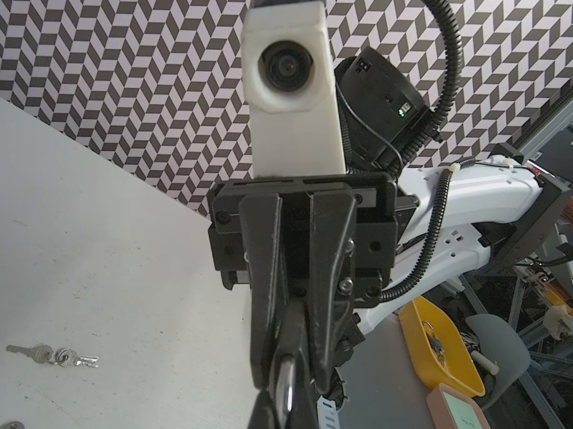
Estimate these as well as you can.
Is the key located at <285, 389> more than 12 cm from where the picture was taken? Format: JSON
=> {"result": false}
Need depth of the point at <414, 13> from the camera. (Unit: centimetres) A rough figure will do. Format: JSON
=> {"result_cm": 56}
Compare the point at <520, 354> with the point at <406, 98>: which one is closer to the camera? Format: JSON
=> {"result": "point at <406, 98>"}
